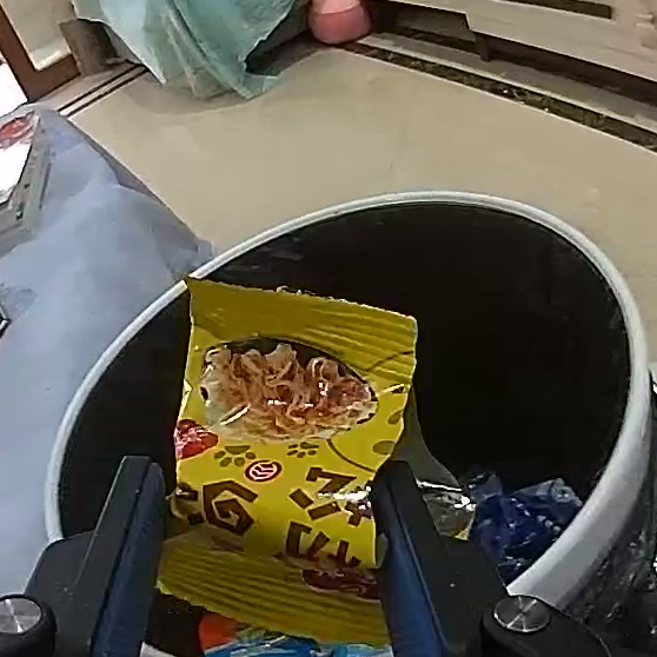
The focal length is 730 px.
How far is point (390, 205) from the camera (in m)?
0.283
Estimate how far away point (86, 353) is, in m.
0.321
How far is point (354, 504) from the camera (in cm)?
11.6
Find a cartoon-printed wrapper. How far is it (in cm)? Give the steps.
Location: (292, 410)
Edges: (271, 630), (304, 294)
Span in pixels = sqrt((304 - 271)**2 + (630 - 294)**2) = 338 px
Actual span ~ 6.3 cm
Depth = focal length * actual span / span in pixels = 730 * 6.3 / 338 = 13.6 cm
